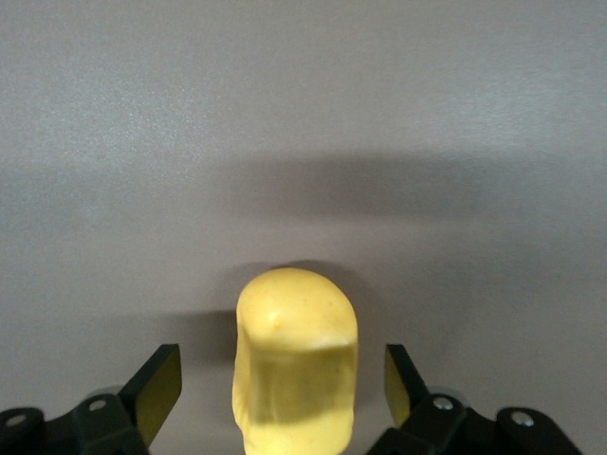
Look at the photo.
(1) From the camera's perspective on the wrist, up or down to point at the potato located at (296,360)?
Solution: In the picture, up.
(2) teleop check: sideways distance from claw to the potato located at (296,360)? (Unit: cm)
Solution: 0.6 cm right, roughly.
